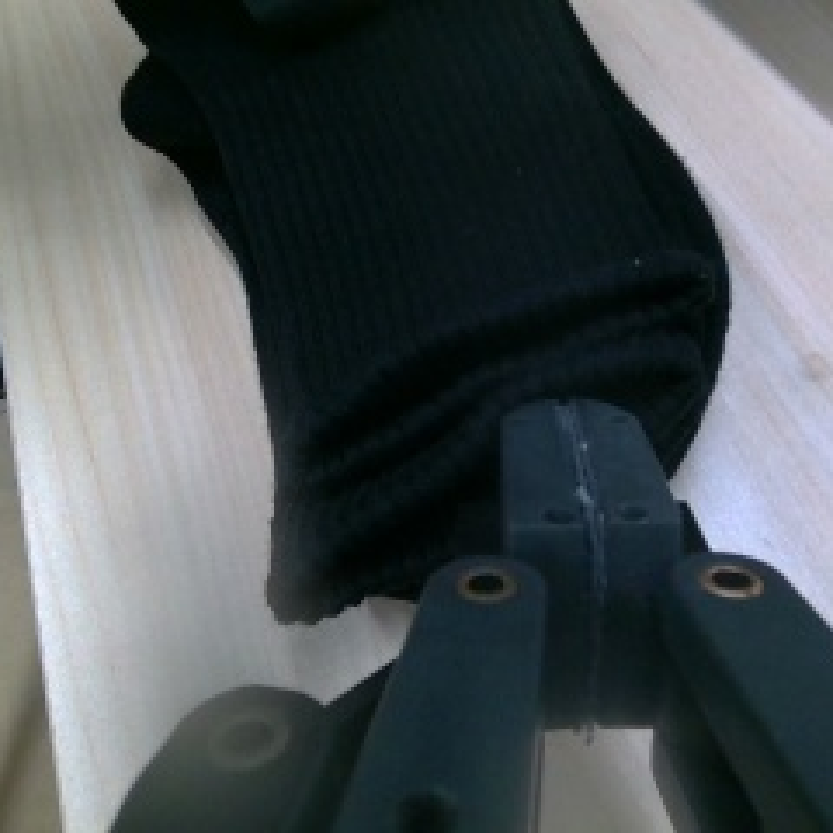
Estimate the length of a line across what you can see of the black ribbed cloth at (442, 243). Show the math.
True size ≈ 8.3 cm
Edge pixels: (252, 300), (684, 171)
Apparent size = √((684 − 252)² + (300 − 171)²) = 451 px
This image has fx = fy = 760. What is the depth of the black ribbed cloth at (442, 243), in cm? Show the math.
Distance = focal length × true size / apparent size = 760 × 8.3 / 451 = 14.0 cm
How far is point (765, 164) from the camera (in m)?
0.166
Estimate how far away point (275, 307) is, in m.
0.129
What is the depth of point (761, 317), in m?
0.149
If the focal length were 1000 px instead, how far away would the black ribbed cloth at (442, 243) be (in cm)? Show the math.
Distance = focal length × true size / apparent size = 1000 × 8.3 / 451 = 18.4 cm
